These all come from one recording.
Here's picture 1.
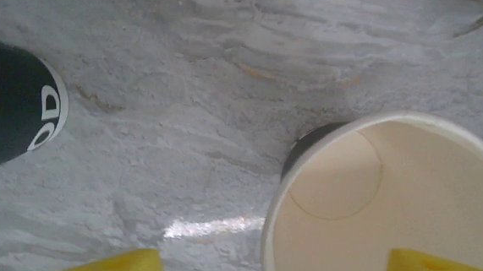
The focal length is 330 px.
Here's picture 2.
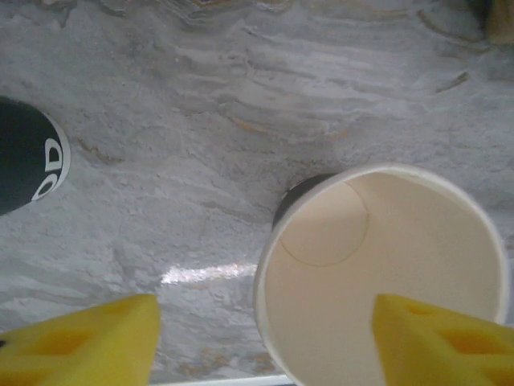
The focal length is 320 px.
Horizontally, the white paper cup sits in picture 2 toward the right.
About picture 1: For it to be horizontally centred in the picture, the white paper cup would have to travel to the left.
